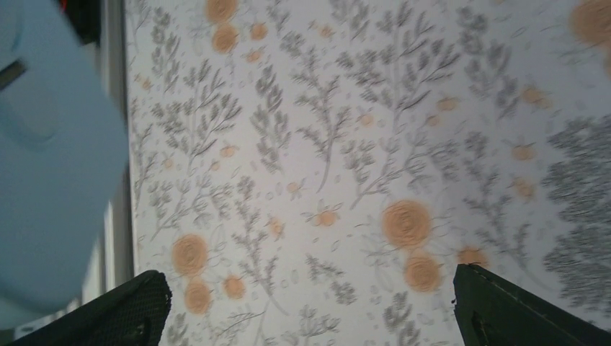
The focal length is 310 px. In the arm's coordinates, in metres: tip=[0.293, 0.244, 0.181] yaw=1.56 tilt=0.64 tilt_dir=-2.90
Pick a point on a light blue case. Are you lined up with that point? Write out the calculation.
Light blue case: pixel (62, 125)
Where the gripper would land if it went straight down: (352, 250)
Offset right in the picture ≈ -0.059 m
Offset up in the picture ≈ 0.044 m
Picture right, in the arm's axes = (cos(yaw), sin(yaw)) = (cos(1.56), sin(1.56)) = (0.011, 1.000)
Picture up, in the arm's axes = (-sin(yaw), cos(yaw)) = (-1.000, 0.011)
Move = offset right × picture right + offset up × picture up = -0.059 × (0.011, 1.000) + 0.044 × (-1.000, 0.011) = (-0.045, -0.059) m
New position = tip + move = (0.293, 0.244) + (-0.045, -0.059) = (0.248, 0.185) m
Length of the move = √((-0.045)² + (-0.059)²) = 0.074 m
Lined up (within 0.02 m)? 0.074 ≥ 0.02, so no
